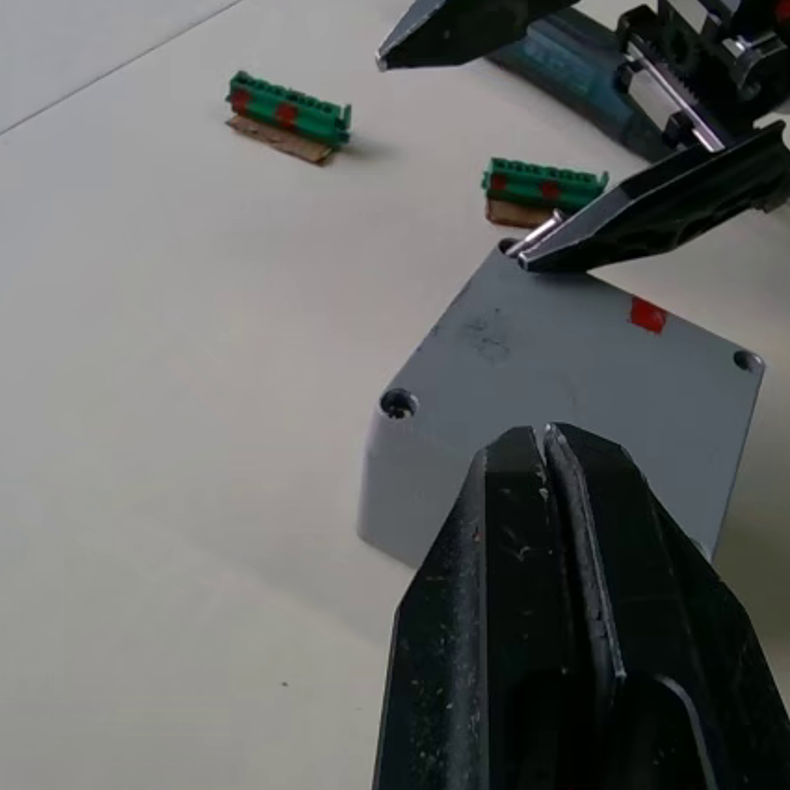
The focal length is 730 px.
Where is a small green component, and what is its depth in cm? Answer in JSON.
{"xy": [264, 101], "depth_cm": 28.3}
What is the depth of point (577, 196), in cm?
29.0
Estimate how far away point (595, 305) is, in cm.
18.2
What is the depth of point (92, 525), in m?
0.185
